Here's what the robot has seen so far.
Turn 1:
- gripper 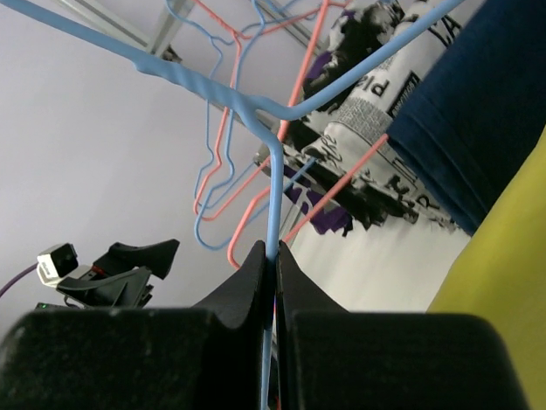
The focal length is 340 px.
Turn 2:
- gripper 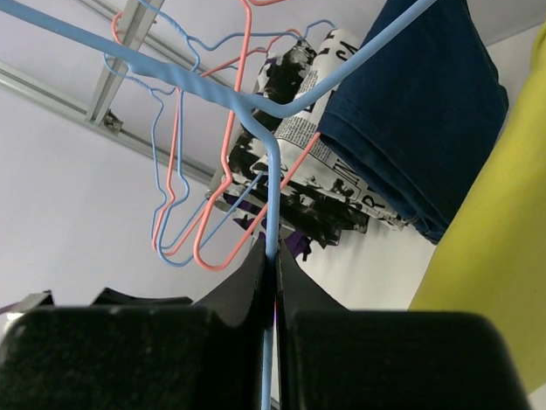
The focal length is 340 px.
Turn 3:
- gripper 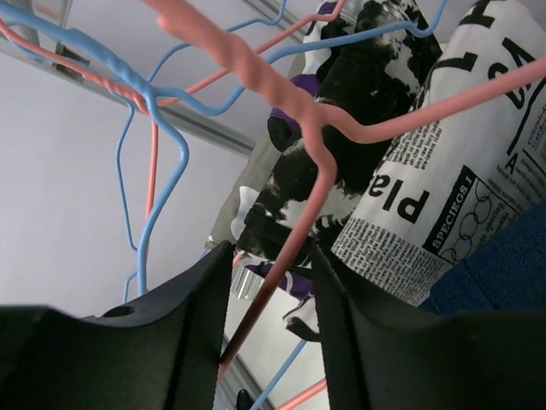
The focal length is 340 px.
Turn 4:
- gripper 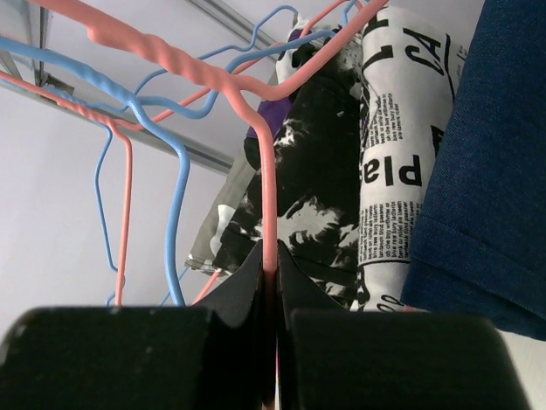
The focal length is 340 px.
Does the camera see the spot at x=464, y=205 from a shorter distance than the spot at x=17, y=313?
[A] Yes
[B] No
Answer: [A] Yes
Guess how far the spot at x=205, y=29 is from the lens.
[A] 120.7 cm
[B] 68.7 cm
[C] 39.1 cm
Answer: [B] 68.7 cm
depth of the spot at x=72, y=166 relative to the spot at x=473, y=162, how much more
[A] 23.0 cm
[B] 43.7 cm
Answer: [B] 43.7 cm
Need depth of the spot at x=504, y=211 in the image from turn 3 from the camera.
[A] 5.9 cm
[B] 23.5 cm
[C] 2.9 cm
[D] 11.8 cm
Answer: [B] 23.5 cm
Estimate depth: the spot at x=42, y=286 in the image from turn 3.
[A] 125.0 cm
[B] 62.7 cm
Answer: [B] 62.7 cm
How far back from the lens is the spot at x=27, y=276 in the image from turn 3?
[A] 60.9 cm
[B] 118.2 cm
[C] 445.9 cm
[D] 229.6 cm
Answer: [A] 60.9 cm
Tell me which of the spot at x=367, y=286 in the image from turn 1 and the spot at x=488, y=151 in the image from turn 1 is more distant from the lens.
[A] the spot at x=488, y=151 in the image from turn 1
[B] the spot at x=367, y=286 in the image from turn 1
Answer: [B] the spot at x=367, y=286 in the image from turn 1
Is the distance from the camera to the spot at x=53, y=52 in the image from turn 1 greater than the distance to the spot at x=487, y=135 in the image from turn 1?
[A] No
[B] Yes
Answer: [B] Yes
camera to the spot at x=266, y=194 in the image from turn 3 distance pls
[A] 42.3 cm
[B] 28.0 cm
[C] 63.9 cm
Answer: [B] 28.0 cm
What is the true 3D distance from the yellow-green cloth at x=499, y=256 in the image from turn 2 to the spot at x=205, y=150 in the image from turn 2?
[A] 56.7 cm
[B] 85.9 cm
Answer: [B] 85.9 cm
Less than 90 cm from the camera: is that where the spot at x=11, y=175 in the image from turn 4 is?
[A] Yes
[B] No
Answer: [A] Yes
